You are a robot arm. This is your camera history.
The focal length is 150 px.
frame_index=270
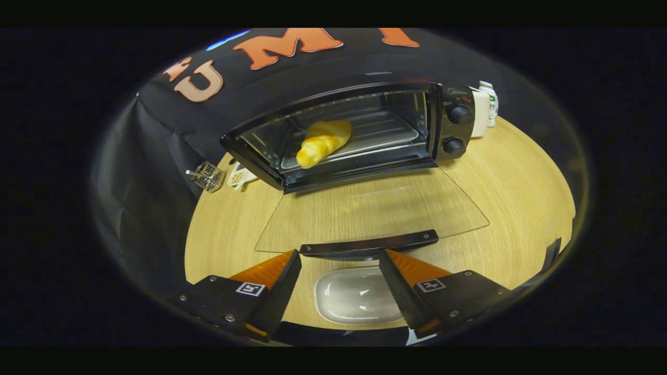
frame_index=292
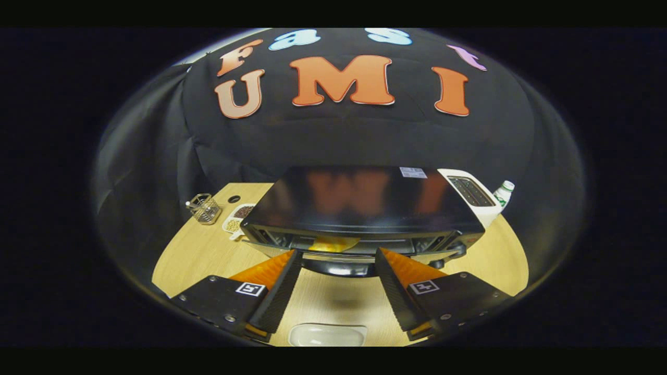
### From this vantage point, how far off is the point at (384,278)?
11.0 cm

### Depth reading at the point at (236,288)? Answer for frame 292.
6.4 cm

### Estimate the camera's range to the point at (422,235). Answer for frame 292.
19.1 cm

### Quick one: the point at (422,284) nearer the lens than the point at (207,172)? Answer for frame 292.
Yes

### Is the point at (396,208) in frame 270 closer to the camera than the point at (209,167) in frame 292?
Yes

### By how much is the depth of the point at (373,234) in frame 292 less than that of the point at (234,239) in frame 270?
10.8 cm

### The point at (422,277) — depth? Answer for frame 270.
7.6 cm

